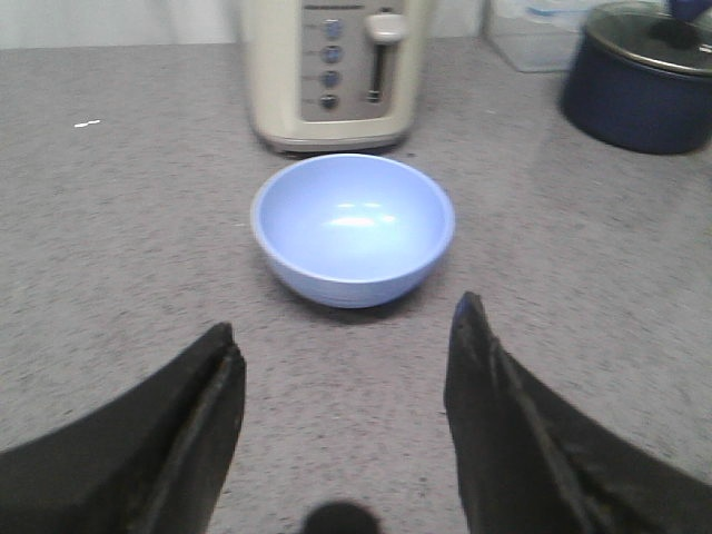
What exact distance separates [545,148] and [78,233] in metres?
0.420

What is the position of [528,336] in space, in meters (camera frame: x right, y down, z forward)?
(0.115, 0.061, 0.367)

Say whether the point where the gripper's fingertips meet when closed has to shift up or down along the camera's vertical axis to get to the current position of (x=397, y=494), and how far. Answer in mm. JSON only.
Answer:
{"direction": "down", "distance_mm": 97}

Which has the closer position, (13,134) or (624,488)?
(624,488)

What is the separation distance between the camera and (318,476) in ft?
0.956

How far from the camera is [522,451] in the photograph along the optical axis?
0.079 metres

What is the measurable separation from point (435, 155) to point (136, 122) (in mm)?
289

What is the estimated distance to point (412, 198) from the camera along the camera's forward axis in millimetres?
405

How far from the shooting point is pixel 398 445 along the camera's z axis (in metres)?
0.307

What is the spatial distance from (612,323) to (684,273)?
88 millimetres

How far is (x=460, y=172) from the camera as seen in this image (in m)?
0.500

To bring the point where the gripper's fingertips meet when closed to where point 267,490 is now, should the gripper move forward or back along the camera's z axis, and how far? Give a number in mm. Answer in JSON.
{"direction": "forward", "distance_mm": 169}

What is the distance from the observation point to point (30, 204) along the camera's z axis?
43.8 cm

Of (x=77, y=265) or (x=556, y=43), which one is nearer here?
(x=77, y=265)

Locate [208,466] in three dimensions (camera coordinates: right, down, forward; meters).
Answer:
(-0.024, 0.037, 0.091)

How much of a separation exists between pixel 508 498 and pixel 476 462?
0.052 feet

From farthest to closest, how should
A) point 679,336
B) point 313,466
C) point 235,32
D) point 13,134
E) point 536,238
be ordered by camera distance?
1. point 235,32
2. point 13,134
3. point 536,238
4. point 679,336
5. point 313,466

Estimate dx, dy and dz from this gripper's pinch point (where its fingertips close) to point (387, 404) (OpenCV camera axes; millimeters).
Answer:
(19, 61, 208)

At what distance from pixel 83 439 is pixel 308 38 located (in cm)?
39.5

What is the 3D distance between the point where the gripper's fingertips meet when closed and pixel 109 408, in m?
0.054

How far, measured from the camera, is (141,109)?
0.551 m

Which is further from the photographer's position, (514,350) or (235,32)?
(235,32)

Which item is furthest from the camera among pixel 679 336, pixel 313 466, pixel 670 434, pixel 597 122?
pixel 597 122

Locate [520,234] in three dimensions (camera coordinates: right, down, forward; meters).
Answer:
(0.132, -0.008, 0.442)

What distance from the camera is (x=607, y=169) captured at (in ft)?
1.692

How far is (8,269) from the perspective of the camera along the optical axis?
0.387 m

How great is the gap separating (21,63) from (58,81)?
0.066m
